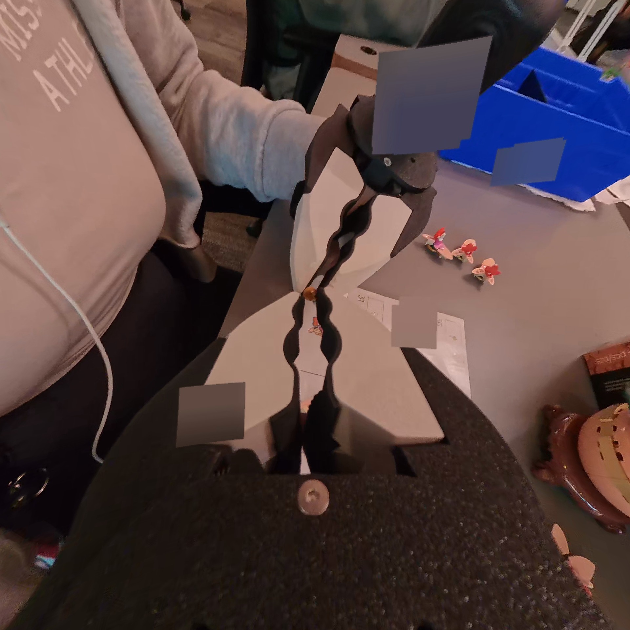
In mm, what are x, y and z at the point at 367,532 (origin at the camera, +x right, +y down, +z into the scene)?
(9, 37, 45)

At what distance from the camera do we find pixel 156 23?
0.735 feet

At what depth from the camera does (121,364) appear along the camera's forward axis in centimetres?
24.3

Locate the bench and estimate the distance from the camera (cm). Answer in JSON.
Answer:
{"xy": [511, 306], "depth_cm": 30.7}

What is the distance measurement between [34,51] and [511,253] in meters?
0.461

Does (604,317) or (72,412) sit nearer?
(72,412)

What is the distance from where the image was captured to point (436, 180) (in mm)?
393

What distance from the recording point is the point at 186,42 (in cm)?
25.5

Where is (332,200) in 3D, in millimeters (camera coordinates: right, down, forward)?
(10, -66, 152)

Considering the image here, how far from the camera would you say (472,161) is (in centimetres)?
42.0

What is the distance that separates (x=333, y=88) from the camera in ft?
1.490

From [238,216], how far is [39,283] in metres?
1.146

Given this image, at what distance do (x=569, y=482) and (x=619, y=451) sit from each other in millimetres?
47

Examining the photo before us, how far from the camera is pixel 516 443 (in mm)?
232

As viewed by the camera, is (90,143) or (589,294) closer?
(90,143)

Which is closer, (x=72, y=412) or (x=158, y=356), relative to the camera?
(x=72, y=412)

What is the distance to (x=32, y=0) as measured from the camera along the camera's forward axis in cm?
13.0

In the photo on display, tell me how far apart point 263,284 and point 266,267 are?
0.021 m
